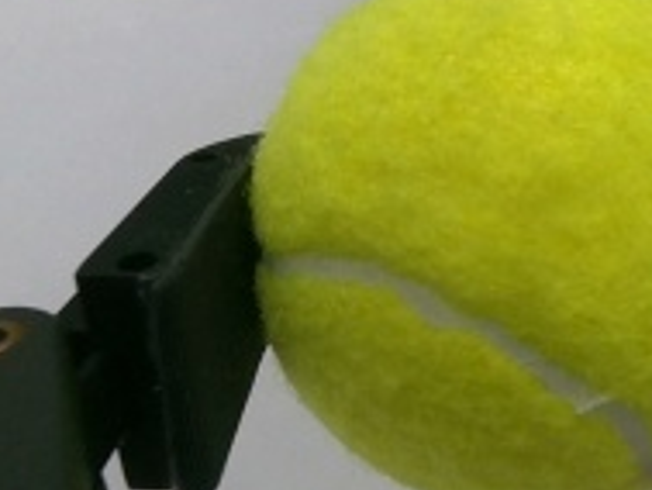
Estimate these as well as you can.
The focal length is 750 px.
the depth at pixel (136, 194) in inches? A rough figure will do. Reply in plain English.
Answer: In this image, the depth of pixel (136, 194) is roughly 11 inches.
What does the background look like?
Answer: The background is a plain, pale grey surface.
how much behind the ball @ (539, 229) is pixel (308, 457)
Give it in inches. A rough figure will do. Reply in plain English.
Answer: Pixel (308, 457) is farther from the camera than the ball @ (539, 229) by 6 inches.
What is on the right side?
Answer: A tennis ball
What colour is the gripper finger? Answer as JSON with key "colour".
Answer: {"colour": "black"}
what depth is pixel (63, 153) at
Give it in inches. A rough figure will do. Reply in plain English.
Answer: Pixel (63, 153) is at a depth of 12 inches.
